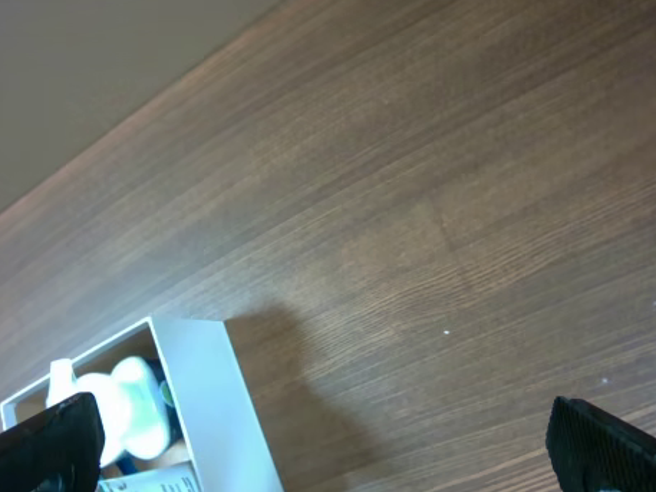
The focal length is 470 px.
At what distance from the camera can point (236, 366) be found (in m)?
0.448

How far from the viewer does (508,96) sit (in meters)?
0.404

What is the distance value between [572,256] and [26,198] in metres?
0.649

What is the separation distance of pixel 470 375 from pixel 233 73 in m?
0.401

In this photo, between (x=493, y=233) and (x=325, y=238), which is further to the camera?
(x=325, y=238)

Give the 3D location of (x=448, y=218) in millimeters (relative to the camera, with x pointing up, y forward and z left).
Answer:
(24, 403, -105)

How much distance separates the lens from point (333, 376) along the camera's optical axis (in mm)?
416

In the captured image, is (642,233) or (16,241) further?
(16,241)

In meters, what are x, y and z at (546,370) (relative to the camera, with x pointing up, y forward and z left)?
(-0.096, 0.353, -0.168)

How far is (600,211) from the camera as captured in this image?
14.15 inches

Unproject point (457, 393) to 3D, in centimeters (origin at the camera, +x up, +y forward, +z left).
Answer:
(-12.0, 37.4, -10.5)

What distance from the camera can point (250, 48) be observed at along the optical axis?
0.523m

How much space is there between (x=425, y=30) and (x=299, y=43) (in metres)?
0.136

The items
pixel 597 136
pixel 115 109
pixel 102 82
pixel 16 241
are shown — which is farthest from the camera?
pixel 16 241

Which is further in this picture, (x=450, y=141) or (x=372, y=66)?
(x=372, y=66)

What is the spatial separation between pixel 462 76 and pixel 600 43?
0.114m

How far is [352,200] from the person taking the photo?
1.448ft

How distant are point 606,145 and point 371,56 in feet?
0.759

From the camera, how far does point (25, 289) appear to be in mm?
588

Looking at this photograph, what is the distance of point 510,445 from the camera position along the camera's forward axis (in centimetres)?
35.3

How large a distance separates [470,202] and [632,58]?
0.174m

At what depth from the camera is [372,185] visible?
0.436m

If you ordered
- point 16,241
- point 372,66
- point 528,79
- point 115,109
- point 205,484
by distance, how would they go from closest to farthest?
point 205,484 < point 528,79 < point 372,66 < point 115,109 < point 16,241
